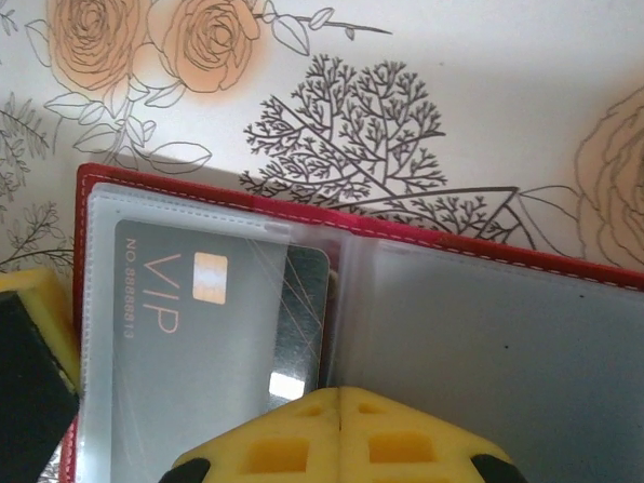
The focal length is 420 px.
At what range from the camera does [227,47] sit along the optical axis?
0.336ft

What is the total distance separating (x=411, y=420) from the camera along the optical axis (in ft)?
0.24

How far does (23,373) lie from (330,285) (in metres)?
0.07

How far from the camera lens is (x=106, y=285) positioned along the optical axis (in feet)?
0.36

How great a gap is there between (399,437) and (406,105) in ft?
0.21

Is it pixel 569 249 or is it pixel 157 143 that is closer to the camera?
pixel 569 249

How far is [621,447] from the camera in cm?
7.4

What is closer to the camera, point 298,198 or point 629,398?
point 629,398

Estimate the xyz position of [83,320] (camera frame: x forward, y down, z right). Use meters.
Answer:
(0.113, 0.021, -0.064)

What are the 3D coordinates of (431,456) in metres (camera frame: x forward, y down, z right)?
(0.066, 0.034, 0.018)

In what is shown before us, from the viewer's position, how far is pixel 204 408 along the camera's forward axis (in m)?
0.11

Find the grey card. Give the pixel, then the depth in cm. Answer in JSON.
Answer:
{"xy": [190, 334], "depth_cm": 10.4}

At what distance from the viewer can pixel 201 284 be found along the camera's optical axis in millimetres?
102

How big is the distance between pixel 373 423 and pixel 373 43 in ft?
0.24

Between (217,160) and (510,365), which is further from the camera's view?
(217,160)

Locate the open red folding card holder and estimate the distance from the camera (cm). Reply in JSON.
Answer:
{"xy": [525, 356], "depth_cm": 7.8}

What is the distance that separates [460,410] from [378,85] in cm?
6.9

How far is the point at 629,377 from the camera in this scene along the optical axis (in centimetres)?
7.2

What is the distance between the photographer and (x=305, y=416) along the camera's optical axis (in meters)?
0.08
